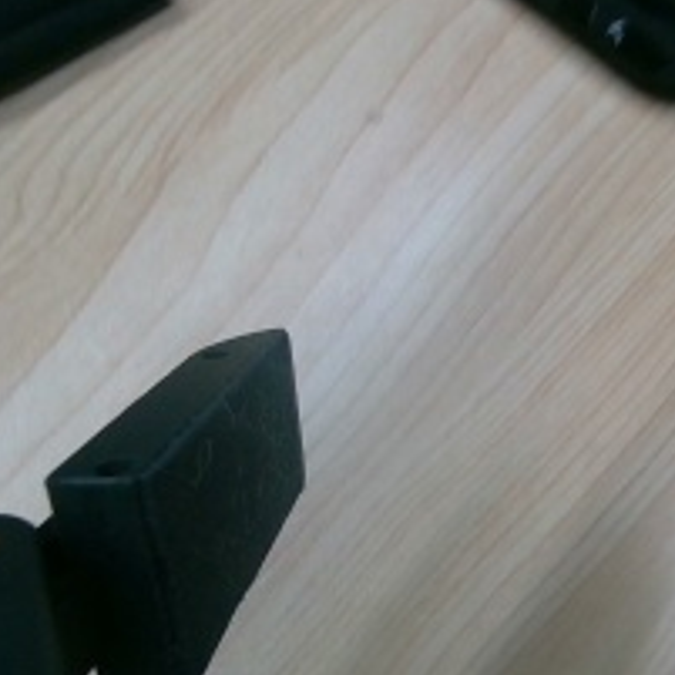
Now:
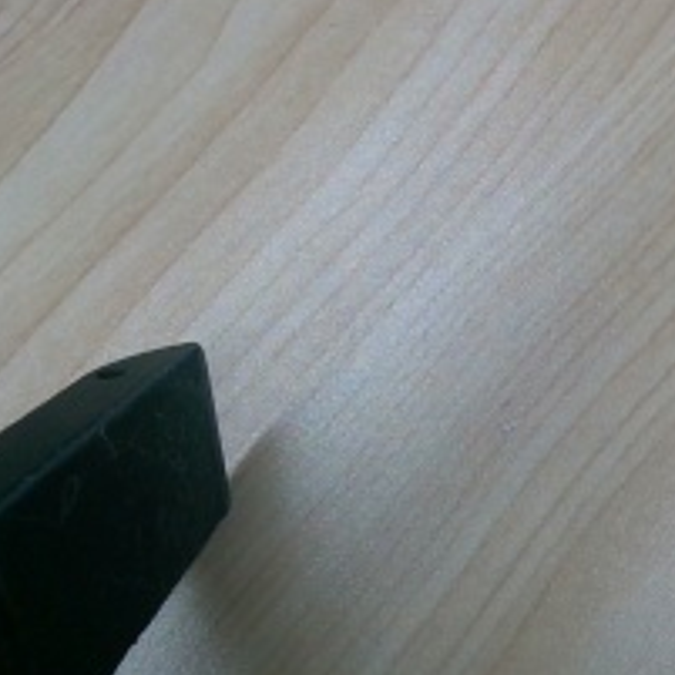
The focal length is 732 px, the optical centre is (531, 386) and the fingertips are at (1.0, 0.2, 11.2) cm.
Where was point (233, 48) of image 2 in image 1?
[217, 270]
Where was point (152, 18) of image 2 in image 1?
[149, 236]
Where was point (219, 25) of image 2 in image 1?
[206, 246]
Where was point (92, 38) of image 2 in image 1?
[97, 252]
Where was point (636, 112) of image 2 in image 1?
[537, 352]
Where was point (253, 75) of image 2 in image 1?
[233, 296]
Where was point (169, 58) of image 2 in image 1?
[162, 276]
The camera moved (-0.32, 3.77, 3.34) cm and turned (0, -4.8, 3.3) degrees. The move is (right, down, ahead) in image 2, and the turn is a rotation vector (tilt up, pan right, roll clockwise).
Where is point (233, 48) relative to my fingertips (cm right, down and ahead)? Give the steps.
Same point in image 1: (217, 270)
Lens distortion: small
Without the rotation = (217, 270) rotated by (0, 4.8, -3.3) degrees = (281, 290)
Parallax in y = 290 - 48 = 242 px
Pixels from centre = 290 - 386 = -96 px
Depth = (focal length * move down - pixels from centre * move ahead) / parallax = (732 * 3.77 - (-96) * 3.34) / 242 = (2759.64 - (-320.64)) / 242 = 3080.28 / 242 = 12.7 cm
Right of the camera = (x - centre x) * depth / focal length = (233 - 531) * 12.7 / 732 = -5.2 cm
Down from the camera = (y - centre y) * depth / focal length = (48 - 386) * 12.7 / 732 = -5.9 cm
From the fingertips = (right, down, depth) - fingertips = (-5.2, -5.9, 12.7) - (1.0, 0.2, 11.2) = (-6.2, -6.1, 1.5) cm
Is that point where the fingertips would close? no
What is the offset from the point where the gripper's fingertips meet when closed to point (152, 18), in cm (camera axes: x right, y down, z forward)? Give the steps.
Same point in image 1: (149, 236)
Lens distortion: small
Without the rotation = (149, 236) rotated by (0, 4.8, -3.3) degrees = (216, 262)
Parallax in y = 262 - 18 = 244 px
Pixels from centre = 262 - 386 = -124 px
Depth = (focal length * move down - pixels from centre * move ahead) / parallax = (732 * 3.77 - (-124) * 3.34) / 244 = (2759.64 - (-414.16)) / 244 = 3173.8 / 244 = 13.0 cm
Right of the camera = (x - centre x) * depth / focal length = (152 - 531) * 13.0 / 732 = -6.7 cm
Down from the camera = (y - centre y) * depth / focal length = (18 - 386) * 13.0 / 732 = -6.5 cm
From the fingertips = (right, down, depth) - fingertips = (-6.7, -6.5, 13.0) - (1.0, 0.2, 11.2) = (-7.7, -6.7, 1.8) cm
Is that point where the fingertips would close? no
